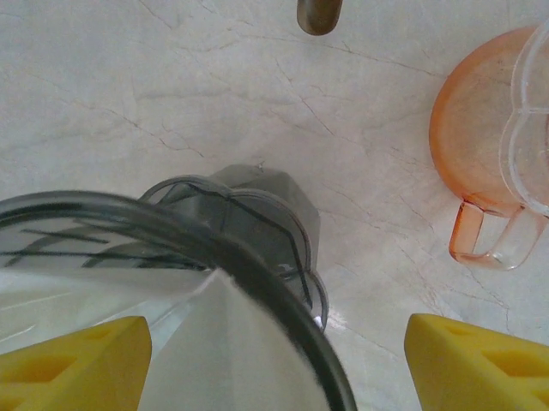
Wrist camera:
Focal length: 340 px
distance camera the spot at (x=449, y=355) 2.8 inches
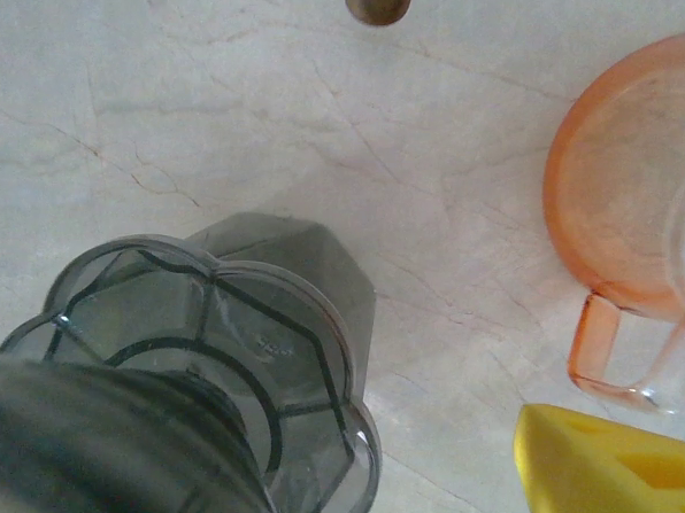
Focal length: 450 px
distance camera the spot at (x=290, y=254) 7.9 inches
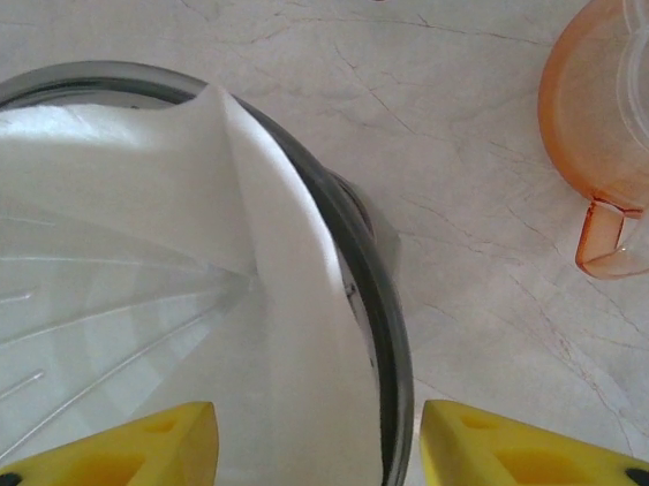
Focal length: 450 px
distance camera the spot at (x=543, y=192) 8.6 inches
